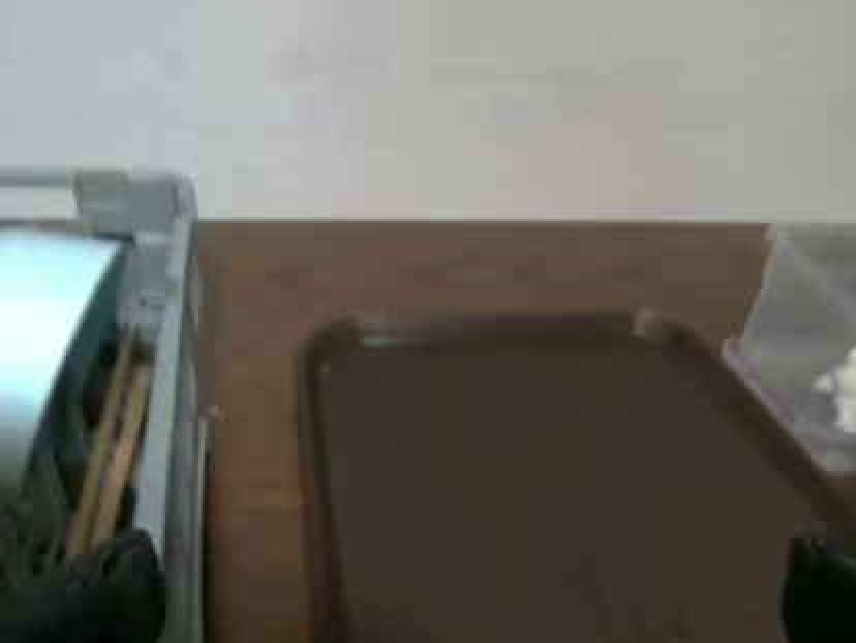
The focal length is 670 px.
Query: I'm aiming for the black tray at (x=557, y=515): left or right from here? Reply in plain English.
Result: Right.
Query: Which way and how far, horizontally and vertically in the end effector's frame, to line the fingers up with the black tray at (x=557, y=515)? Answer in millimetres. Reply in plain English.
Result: You'd move 49 millimetres right and 176 millimetres down.
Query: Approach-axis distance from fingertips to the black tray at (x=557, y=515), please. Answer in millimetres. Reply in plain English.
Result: Approx. 210 millimetres.
